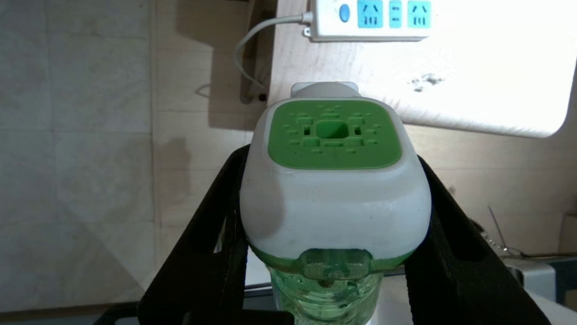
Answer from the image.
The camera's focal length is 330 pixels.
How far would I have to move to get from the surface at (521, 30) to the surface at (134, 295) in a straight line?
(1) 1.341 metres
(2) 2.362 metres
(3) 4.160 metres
(1)
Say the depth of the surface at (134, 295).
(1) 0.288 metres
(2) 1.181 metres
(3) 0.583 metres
(2)
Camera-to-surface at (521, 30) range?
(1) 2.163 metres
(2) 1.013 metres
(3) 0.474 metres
(3)
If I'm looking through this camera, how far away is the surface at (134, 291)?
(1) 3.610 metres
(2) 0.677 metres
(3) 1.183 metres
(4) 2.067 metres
(3)
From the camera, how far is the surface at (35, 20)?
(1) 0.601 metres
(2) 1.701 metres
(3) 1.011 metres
(3)
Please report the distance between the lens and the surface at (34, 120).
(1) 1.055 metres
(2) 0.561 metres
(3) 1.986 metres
(1)
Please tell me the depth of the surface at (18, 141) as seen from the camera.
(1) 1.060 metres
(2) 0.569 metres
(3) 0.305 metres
(1)
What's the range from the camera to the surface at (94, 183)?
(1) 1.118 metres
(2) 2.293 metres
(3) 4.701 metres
(1)
